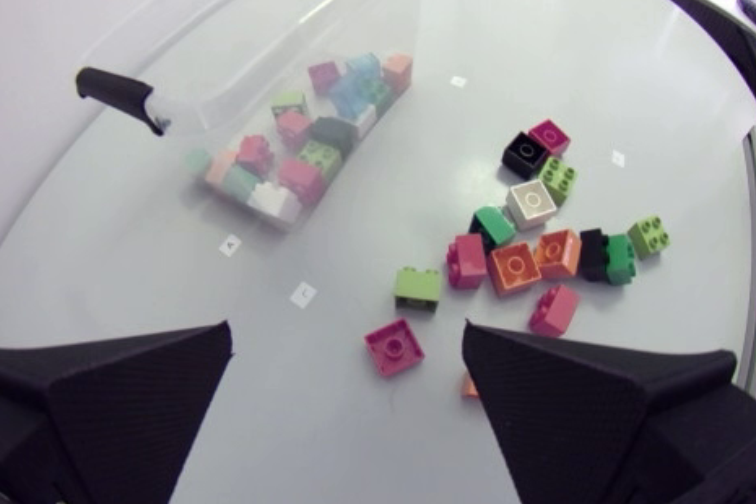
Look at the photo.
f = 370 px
(1) Could you tell me whether the red duplo brick would fit into a gap 8 centimetres wide? Return JSON.
Solution: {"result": true}
(2) Estimate how far from the lens the red duplo brick is. I need it in centimeters. Return JSON.
Solution: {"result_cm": 25}
